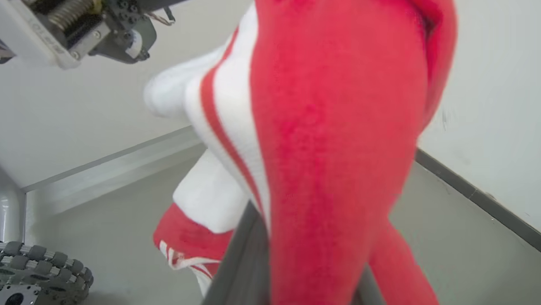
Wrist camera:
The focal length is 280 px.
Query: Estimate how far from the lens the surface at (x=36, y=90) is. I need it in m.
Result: That's 0.614 meters.
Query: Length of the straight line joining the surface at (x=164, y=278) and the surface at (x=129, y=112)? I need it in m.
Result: 0.443 meters or so.
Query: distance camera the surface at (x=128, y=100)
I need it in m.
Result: Roughly 0.743 meters.
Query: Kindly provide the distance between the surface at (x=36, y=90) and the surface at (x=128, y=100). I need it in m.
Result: They're about 0.195 meters apart.
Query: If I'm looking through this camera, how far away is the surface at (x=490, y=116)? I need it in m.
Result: 0.632 meters from the camera.
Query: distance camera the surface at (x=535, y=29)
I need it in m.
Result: I'd say 0.505 meters.
